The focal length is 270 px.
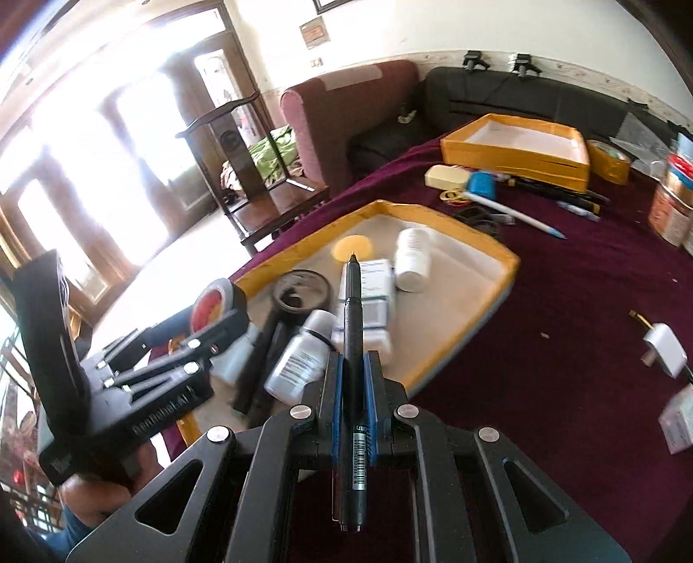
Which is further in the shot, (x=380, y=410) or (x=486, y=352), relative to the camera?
(x=486, y=352)

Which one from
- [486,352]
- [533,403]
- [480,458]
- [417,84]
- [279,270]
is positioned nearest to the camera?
[480,458]

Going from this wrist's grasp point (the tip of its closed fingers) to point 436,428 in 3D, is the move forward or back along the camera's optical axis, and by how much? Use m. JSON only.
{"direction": "back", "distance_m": 0.061}

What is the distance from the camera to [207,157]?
7.672 ft

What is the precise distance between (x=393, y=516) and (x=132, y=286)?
10.157ft

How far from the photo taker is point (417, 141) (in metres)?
1.195

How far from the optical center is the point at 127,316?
5.930ft

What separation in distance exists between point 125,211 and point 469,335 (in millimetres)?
3118

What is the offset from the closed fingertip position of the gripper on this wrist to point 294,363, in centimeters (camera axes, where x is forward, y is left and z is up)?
(5.7, 4.0, -1.5)

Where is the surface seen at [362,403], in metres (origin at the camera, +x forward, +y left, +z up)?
(0.103, -0.006, -0.045)

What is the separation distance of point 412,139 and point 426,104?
1.203 ft

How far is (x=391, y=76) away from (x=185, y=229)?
2.560 meters

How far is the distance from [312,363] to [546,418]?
0.182m

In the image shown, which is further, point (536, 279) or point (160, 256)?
point (160, 256)

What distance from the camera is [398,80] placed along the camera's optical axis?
120.9cm

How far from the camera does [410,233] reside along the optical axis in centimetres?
24.9

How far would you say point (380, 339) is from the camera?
166 mm

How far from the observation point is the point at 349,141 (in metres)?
1.254

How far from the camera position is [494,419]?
15.3 centimetres

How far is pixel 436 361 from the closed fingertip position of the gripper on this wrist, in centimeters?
6.1

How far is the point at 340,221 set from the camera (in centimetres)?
29.4

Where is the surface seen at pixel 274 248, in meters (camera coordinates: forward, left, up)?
(0.342, 0.098, 0.058)

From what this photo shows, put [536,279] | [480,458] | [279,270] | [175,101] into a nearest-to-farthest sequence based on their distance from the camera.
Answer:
[480,458] → [536,279] → [279,270] → [175,101]

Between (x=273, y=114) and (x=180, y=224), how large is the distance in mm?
1695

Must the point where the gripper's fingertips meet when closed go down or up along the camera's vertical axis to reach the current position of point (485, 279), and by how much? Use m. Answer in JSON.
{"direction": "up", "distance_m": 0.049}

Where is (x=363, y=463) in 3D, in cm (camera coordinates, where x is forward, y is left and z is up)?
(8.4, -0.5, -6.3)

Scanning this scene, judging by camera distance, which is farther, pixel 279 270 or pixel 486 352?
pixel 279 270
